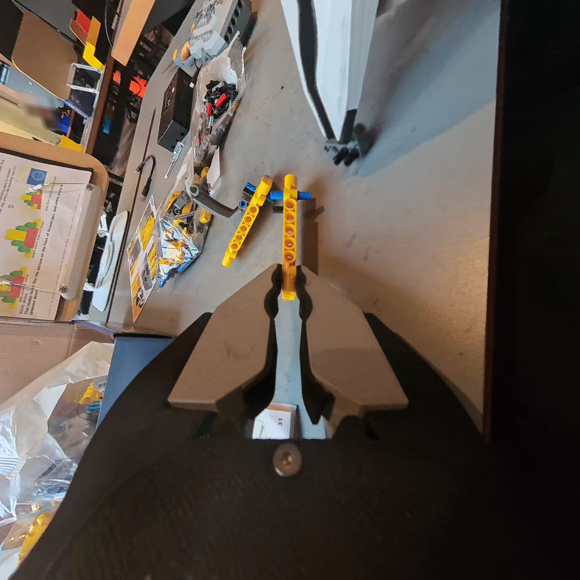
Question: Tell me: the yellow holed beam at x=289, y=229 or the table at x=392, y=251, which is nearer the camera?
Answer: The table

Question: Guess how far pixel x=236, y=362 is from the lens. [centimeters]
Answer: 7.5 centimeters

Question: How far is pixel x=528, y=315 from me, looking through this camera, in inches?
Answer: 3.3 inches

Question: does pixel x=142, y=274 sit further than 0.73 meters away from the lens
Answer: No

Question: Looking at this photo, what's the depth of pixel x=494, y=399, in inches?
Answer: 3.4 inches

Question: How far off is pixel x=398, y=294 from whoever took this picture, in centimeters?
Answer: 11.3 centimeters

